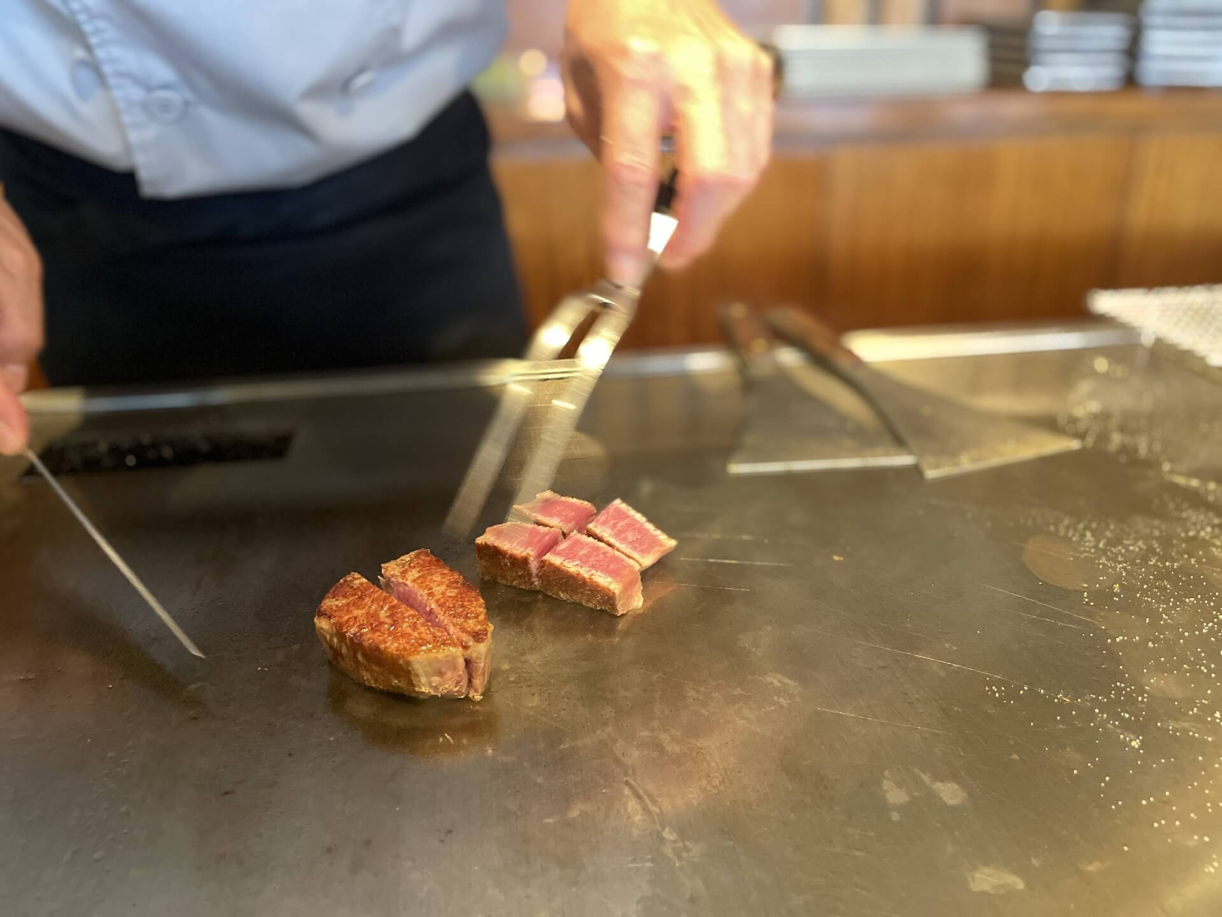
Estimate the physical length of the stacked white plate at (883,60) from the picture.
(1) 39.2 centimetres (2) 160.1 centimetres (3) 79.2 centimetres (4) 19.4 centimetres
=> (4) 19.4 centimetres
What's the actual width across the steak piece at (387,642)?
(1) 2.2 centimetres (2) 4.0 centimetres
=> (2) 4.0 centimetres
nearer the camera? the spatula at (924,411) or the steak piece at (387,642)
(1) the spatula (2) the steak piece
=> (2) the steak piece
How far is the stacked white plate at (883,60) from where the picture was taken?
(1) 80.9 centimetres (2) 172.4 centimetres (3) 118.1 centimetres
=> (3) 118.1 centimetres
